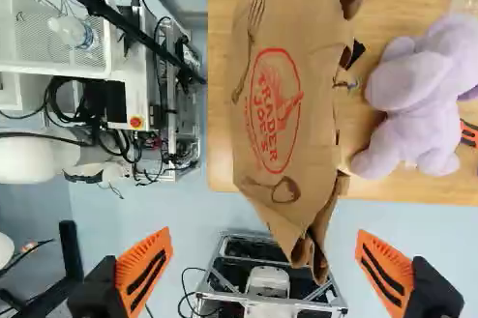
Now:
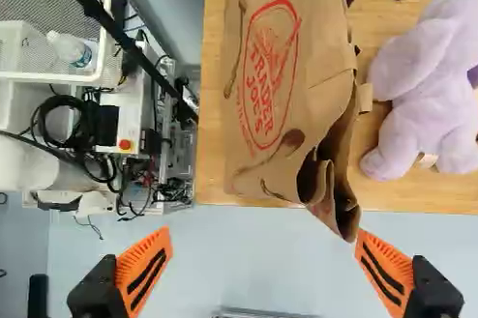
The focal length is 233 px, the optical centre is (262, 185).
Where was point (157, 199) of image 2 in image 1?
[168, 168]
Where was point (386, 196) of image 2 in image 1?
[370, 188]
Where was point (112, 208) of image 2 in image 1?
[129, 175]
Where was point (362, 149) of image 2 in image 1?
[356, 147]
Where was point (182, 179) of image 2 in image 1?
[187, 140]
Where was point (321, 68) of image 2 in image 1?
[315, 152]
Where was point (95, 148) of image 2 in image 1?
[107, 125]
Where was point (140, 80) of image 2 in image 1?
[143, 56]
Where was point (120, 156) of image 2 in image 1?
[131, 130]
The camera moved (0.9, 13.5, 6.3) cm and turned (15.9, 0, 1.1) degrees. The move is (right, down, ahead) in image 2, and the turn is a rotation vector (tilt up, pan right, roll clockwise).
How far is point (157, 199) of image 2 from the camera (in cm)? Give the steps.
Match in image 1: (168, 168)
Lens distortion: small
With the camera's turn undone = (168, 168) rotated by (-15.9, 0, -1.1) degrees = (166, 235)
Parallax in y = 235 - 199 = 36 px
Pixels from centre = 235 - 185 = 50 px
Depth = (focal length * move down - pixels from centre * move ahead) / parallax = (233 * 13.5 - 50 * 6.3) / 36 = (3145.5 - 315) / 36 = 2830.5 / 36 = 78.6 cm
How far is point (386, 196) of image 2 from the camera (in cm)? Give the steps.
Match in image 1: (370, 188)
Lens distortion: small
With the camera's turn undone = (370, 188) rotated by (-15.9, 0, -1.1) degrees = (375, 252)
Parallax in y = 252 - 196 = 56 px
Pixels from centre = 252 - 185 = 67 px
Depth = (focal length * move down - pixels from centre * move ahead) / parallax = (233 * 13.5 - 67 * 6.3) / 56 = (3145.5 - 422.1) / 56 = 2723.4 / 56 = 48.6 cm
